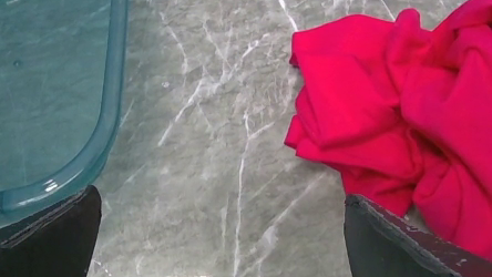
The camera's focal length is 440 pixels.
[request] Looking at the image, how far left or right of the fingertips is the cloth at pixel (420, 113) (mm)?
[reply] About 146 millimetres right, I think.
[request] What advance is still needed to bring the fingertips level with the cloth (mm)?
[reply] Approximately 156 millimetres.
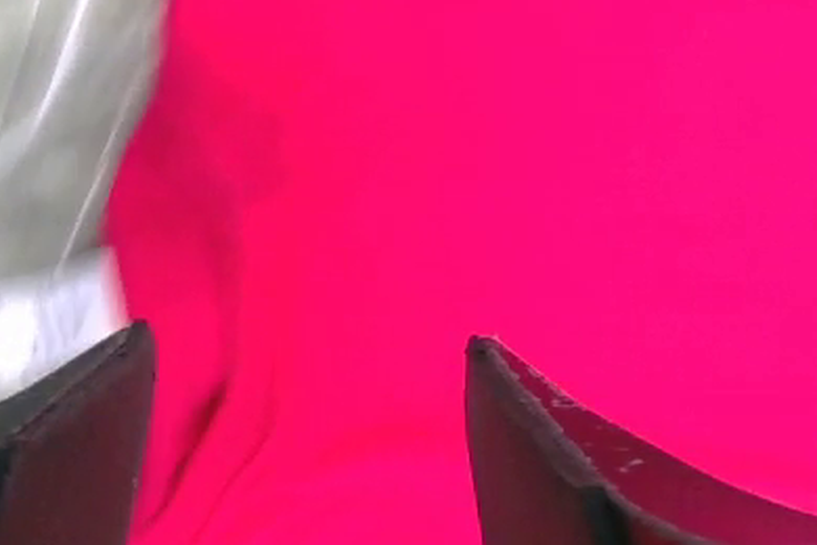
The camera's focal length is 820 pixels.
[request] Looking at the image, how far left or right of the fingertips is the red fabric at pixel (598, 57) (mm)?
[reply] About 100 millimetres right, I think.
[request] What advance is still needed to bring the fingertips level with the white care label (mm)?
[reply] Approximately 53 millimetres.
